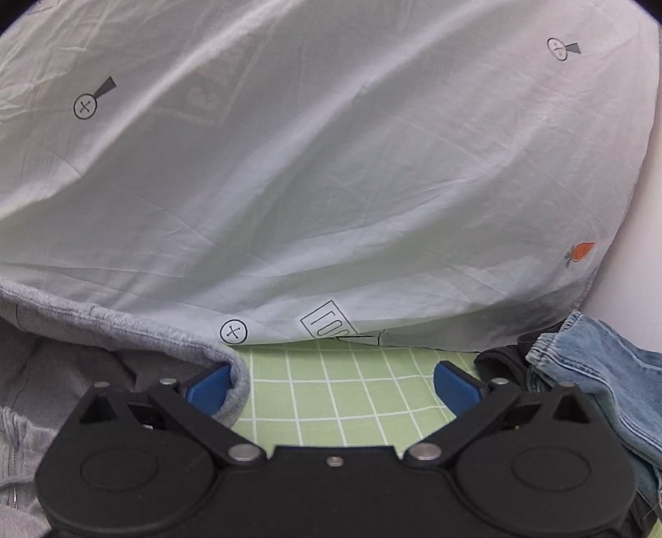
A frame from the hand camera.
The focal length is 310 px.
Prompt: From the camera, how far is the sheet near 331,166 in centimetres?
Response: 25.0 centimetres

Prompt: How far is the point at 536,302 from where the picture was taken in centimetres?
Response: 35.2 centimetres

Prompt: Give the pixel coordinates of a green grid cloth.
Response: 339,389

